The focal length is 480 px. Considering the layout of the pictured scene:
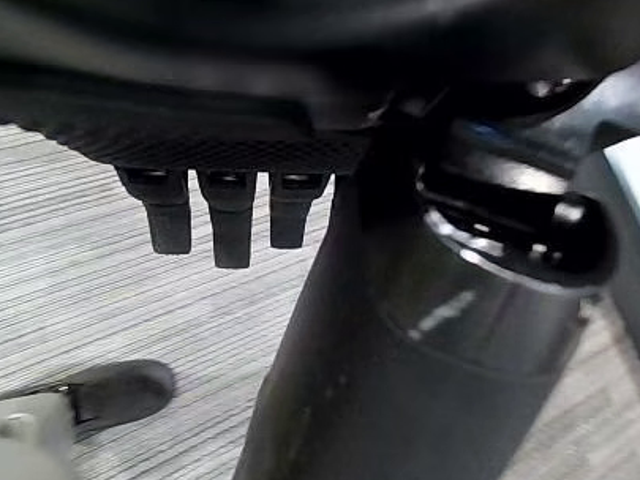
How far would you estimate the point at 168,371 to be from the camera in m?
0.552

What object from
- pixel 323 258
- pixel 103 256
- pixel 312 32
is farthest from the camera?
pixel 103 256

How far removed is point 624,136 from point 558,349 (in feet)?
0.104

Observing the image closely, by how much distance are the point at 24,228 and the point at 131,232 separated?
12.2 cm

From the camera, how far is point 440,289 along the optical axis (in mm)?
69

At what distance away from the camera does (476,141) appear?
0.071 m

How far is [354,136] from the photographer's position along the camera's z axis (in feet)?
0.256

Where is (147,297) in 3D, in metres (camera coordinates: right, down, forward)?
(-0.216, 0.072, 0.580)

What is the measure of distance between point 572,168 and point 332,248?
3.7 centimetres

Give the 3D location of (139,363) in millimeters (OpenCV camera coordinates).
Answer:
(-210, 144, 534)

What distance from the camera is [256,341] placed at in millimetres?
616

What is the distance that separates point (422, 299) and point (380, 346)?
1.1cm

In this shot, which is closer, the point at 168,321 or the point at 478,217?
the point at 478,217

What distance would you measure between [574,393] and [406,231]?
2.754 ft

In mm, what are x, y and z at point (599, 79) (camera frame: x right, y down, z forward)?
(36, -21, 66)

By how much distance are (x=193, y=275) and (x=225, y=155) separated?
0.544 m

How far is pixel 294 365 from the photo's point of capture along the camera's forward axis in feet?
0.299

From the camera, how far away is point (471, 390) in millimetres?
72

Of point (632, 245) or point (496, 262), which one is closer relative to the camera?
point (496, 262)

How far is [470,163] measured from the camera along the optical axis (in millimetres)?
72

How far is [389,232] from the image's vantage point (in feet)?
0.237

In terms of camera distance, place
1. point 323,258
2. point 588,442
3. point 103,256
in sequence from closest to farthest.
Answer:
point 323,258
point 103,256
point 588,442

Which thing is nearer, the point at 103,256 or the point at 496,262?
the point at 496,262
